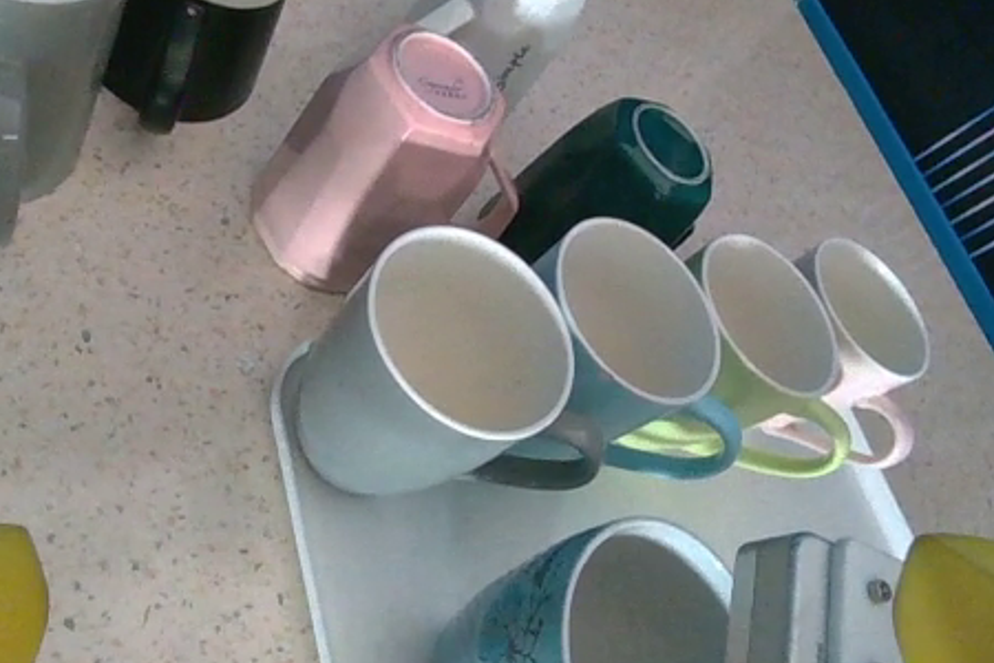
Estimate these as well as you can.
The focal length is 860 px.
If the robot picked up the blue mug located at (643, 328), it would carry it to the pink mug located at (383, 153) by moving it to the left in the frame.
Looking at the image, the blue mug located at (643, 328) is positioned relative to the pink mug located at (383, 153) in this vertical direction: down.
